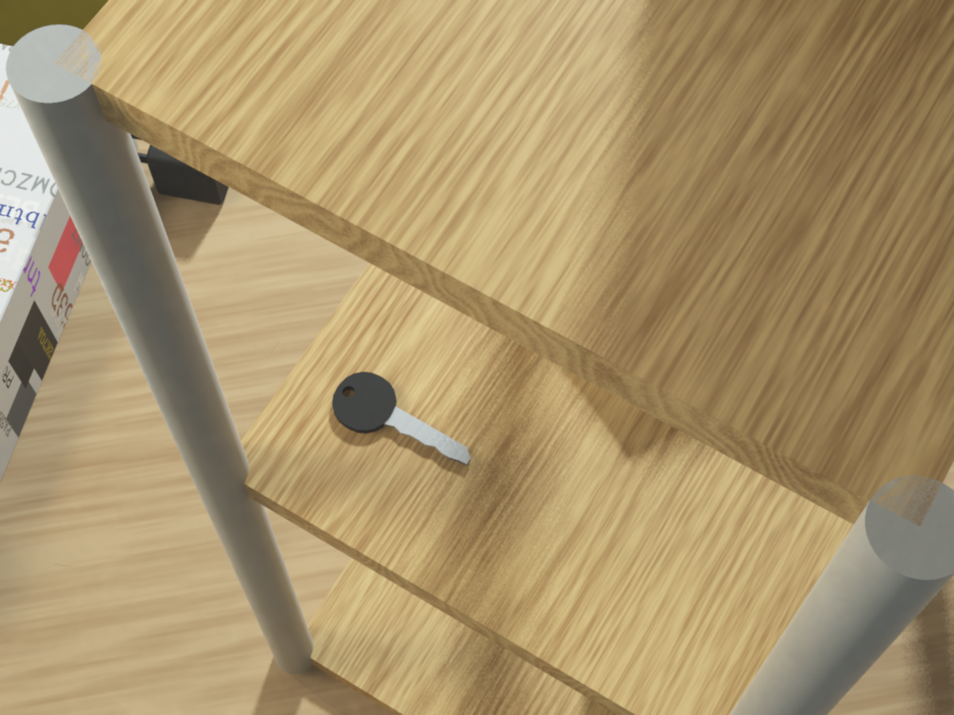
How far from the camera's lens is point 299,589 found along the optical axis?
71.2 centimetres

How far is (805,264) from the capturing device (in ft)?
0.923

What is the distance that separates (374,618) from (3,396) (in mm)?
198

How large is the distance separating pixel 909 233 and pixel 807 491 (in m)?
0.052

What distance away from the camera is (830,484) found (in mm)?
265

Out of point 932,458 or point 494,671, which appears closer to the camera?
point 932,458

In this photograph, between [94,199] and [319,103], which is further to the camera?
[94,199]

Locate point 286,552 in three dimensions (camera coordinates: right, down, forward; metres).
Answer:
(-0.087, 0.090, 0.719)

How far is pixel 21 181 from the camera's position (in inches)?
28.42

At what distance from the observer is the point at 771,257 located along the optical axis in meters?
0.282

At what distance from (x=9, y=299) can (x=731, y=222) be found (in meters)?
0.483

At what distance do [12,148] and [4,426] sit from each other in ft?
0.425

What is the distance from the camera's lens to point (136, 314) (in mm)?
377

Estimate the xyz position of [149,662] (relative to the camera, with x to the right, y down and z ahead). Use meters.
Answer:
(-0.146, 0.136, 0.697)

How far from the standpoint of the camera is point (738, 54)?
301 mm

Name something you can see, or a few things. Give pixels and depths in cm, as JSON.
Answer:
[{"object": "key", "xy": [383, 412], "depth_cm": 49.9}]

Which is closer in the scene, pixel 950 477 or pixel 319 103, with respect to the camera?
pixel 319 103

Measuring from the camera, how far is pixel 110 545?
0.720 m
